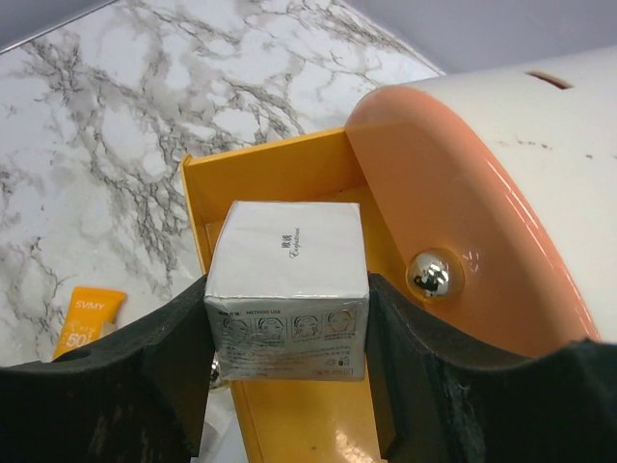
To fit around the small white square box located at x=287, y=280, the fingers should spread 5.3cm.
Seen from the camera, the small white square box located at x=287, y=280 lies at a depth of 12.5cm.
